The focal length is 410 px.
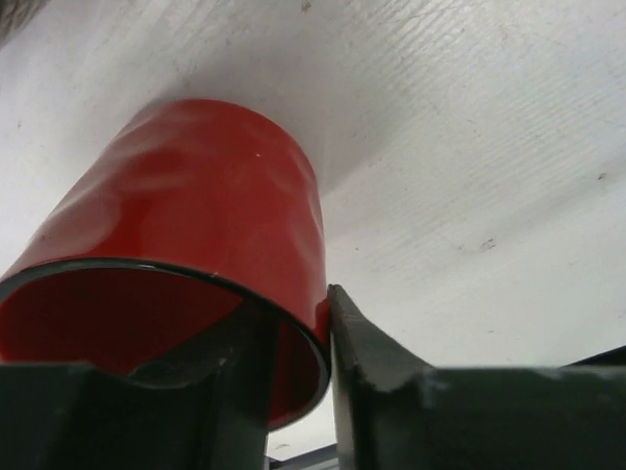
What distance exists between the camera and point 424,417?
1.29 inches

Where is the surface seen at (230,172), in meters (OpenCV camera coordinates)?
(-0.021, -0.016, 0.107)

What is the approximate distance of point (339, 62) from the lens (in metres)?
0.136

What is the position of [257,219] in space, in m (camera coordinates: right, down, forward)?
(-0.013, -0.004, 0.099)

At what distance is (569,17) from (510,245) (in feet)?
0.322

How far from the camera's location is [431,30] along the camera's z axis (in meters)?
0.129

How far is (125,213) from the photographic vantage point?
0.088 metres

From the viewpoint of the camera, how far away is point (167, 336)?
0.483 ft

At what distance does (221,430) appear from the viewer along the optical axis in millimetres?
69

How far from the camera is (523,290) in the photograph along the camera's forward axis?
213mm

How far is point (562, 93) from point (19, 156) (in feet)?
0.674

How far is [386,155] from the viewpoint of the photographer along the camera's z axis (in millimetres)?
159

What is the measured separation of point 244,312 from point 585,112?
138 mm

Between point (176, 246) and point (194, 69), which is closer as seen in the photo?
point (176, 246)

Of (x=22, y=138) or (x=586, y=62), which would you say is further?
(x=22, y=138)

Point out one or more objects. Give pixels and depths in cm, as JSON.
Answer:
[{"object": "red mug", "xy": [203, 199], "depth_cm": 9.5}]

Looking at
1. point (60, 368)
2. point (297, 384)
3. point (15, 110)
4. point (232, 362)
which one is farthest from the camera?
point (15, 110)

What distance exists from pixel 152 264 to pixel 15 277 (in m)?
0.030
